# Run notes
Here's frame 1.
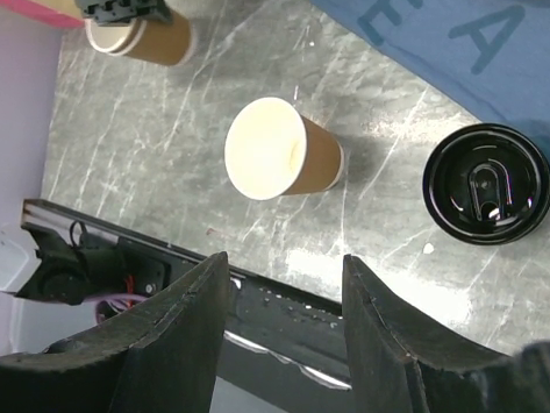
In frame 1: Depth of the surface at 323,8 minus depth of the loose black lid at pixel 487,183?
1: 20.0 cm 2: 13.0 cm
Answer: 2
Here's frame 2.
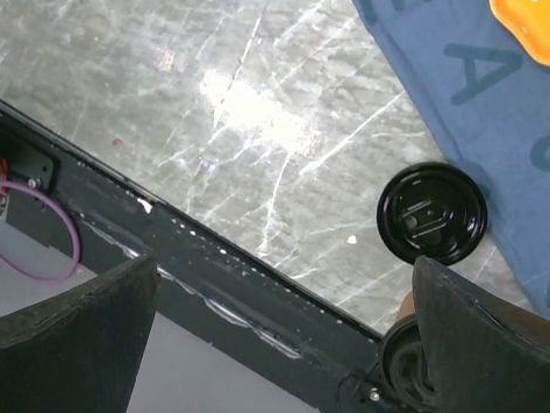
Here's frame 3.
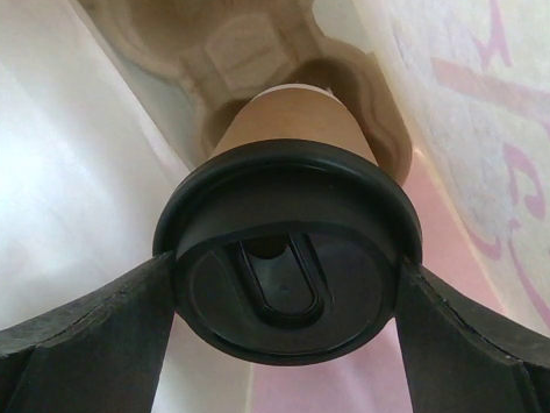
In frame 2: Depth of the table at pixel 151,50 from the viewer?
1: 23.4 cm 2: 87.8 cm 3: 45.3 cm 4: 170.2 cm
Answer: 3
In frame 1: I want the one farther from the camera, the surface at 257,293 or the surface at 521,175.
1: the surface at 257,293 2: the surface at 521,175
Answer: 1
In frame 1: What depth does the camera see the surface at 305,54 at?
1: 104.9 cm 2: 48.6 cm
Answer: 2
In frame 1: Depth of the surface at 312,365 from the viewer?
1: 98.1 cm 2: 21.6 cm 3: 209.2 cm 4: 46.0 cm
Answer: 4
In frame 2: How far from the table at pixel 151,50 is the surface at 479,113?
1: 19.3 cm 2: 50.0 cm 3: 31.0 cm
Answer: 3
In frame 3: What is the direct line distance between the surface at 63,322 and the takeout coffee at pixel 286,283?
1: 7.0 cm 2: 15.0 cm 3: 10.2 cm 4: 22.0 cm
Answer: 1
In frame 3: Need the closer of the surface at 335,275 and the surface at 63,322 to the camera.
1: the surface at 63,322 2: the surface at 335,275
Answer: 1
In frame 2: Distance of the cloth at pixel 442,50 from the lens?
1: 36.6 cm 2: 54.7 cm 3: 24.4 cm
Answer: 1
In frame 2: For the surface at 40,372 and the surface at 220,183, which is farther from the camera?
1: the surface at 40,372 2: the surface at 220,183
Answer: 2
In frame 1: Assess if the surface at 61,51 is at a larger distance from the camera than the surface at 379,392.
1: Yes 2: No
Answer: 1
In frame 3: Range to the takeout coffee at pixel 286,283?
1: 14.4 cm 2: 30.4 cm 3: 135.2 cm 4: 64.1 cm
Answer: 1
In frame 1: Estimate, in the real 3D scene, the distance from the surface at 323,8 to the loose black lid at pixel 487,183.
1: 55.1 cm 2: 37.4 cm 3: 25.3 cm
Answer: 3
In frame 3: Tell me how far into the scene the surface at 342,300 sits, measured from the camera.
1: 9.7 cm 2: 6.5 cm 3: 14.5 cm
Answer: 3
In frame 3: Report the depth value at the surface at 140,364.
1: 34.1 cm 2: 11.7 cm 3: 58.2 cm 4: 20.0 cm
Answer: 2
